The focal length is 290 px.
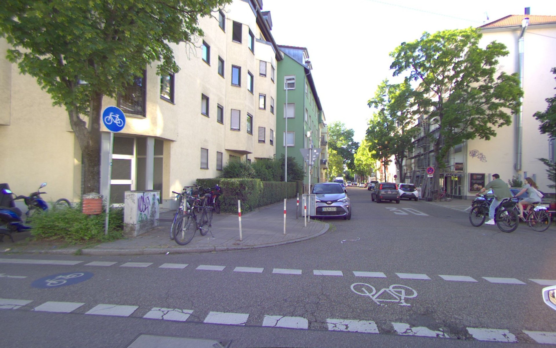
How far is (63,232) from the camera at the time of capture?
650 cm

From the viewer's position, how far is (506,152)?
24.8 meters

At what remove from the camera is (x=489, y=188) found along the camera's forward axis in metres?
9.44

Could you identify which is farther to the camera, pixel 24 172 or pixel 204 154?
pixel 204 154

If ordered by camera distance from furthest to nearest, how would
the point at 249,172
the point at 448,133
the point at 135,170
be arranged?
the point at 448,133, the point at 249,172, the point at 135,170

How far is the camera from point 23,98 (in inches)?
406

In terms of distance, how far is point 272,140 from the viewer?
30.1 m

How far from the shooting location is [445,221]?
35.2 feet

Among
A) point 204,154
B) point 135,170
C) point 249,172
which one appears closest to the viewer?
point 135,170

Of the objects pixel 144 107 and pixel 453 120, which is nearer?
pixel 144 107

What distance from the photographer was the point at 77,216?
644 cm

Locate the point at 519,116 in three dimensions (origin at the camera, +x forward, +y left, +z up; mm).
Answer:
(24599, -20648, 4930)

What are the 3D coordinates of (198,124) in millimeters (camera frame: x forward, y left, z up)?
(14618, 4207, 2537)

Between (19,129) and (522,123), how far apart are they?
110ft

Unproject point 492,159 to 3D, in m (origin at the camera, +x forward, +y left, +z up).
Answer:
(24.97, -18.58, 1.38)

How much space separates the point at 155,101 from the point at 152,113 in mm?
457

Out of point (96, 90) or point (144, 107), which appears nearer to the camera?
point (96, 90)

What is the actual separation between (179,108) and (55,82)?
6.86 m

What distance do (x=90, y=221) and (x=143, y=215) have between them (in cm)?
122

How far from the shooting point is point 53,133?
10181 mm

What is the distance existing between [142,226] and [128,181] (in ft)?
19.7

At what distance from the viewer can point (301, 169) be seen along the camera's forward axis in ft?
87.8

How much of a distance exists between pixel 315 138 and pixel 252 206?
3338cm
